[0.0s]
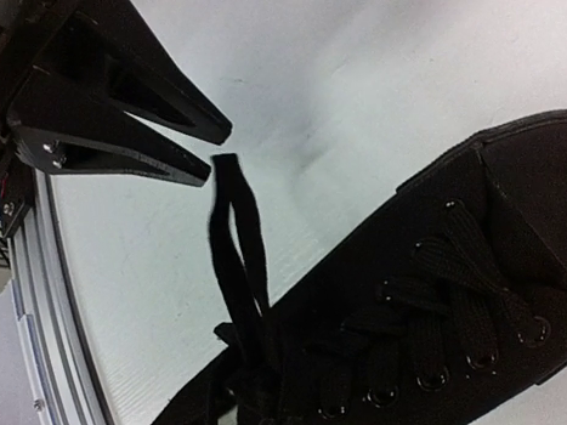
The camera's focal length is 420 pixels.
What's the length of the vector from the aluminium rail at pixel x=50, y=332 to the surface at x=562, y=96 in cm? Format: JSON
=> {"value_cm": 37.9}
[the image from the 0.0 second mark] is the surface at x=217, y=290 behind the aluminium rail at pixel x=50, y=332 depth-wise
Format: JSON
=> {"value": false}
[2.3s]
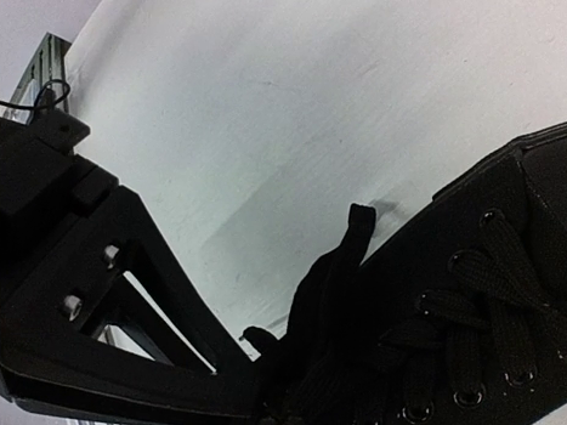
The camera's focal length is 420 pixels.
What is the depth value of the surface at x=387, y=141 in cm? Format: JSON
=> {"value_cm": 18.8}
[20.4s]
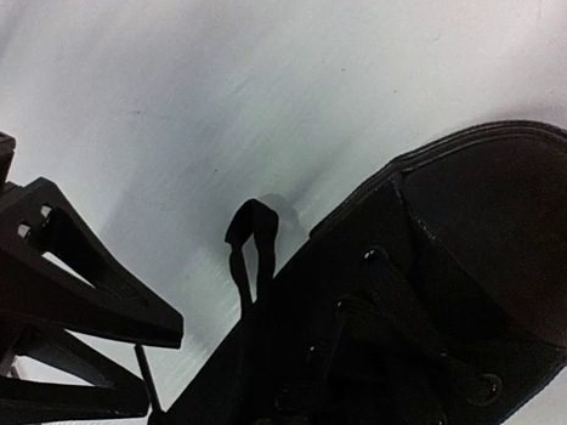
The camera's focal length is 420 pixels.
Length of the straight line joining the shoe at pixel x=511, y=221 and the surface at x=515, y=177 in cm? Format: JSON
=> {"value_cm": 1.2}
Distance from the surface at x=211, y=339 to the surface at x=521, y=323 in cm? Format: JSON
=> {"value_cm": 13.2}
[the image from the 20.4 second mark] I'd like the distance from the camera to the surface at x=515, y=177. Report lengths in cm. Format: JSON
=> {"value_cm": 10.0}
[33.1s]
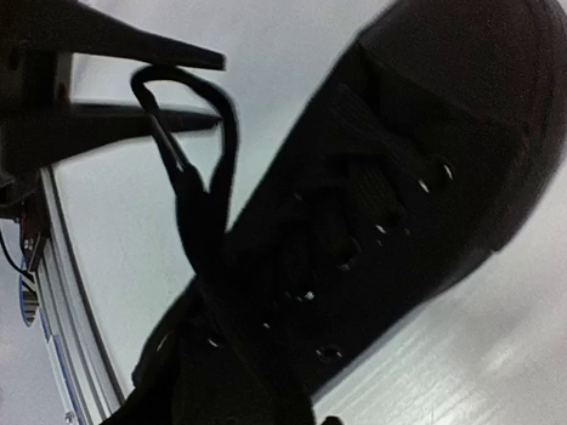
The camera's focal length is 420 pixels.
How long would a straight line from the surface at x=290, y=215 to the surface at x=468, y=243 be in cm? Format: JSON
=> {"value_cm": 5.4}
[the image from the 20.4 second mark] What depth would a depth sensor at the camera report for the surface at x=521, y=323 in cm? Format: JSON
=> {"value_cm": 9.2}
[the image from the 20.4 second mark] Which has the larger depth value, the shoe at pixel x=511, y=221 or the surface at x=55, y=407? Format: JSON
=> {"value": "surface at x=55, y=407"}
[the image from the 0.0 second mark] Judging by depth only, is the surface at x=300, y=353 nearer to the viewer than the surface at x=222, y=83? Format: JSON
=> {"value": true}
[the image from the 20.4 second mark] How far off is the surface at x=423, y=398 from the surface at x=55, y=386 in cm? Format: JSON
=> {"value_cm": 12.3}
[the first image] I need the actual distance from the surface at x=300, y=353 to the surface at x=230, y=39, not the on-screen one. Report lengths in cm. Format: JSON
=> {"value_cm": 20.8}
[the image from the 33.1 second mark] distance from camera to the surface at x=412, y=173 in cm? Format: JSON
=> {"value_cm": 10.6}
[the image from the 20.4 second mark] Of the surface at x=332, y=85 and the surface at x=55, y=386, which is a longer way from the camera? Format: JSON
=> {"value": "surface at x=332, y=85"}
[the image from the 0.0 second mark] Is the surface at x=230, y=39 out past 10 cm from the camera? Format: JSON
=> {"value": true}
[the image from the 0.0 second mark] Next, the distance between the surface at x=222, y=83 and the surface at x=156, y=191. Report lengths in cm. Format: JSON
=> {"value_cm": 8.3}
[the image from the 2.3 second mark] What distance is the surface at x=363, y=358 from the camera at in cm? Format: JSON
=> {"value_cm": 12.5}
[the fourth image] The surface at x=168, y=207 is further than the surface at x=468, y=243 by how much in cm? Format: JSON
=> {"value_cm": 15.5}
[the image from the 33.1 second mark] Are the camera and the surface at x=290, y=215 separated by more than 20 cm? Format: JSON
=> {"value": false}
